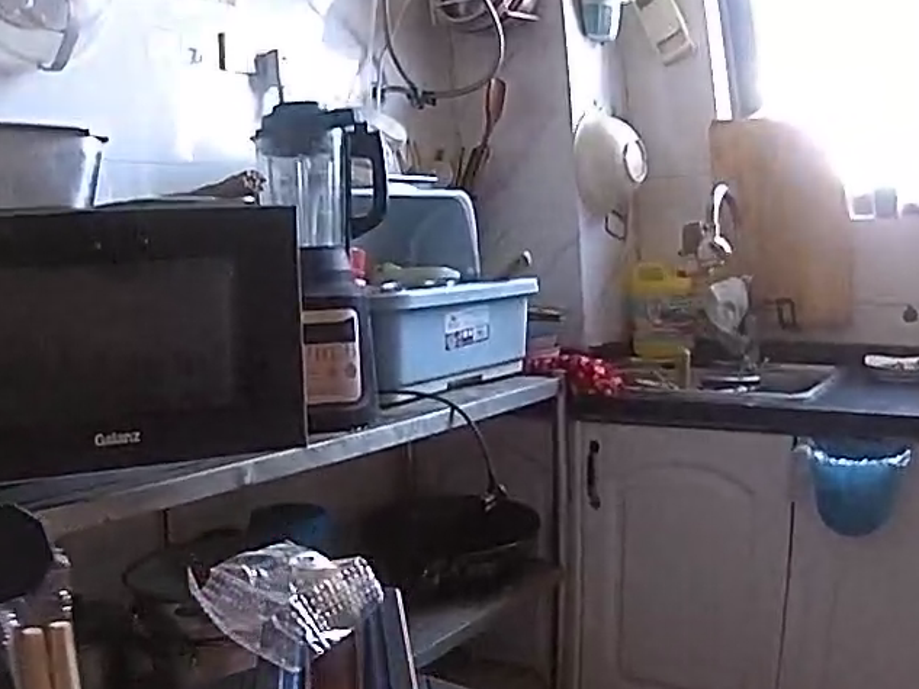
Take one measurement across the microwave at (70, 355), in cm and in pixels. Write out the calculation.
Physical size ≈ 25.4 cm
Edge pixels: (55, 210), (83, 472)
Size in pixels = sqrt((83 - 55)^2 + (472 - 210)^2) = 263 px
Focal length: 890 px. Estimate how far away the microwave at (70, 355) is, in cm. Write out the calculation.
Distance from the camera = focal length * physical size / size in pixels = 890 * 25.4 / 263 = 86.0 cm
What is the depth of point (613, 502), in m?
1.56
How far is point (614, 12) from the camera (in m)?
1.81
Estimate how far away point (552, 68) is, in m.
1.78
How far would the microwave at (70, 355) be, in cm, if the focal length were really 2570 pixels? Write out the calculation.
Distance from the camera = focal length * physical size / size in pixels = 2570 * 25.4 / 263 = 248.2 cm
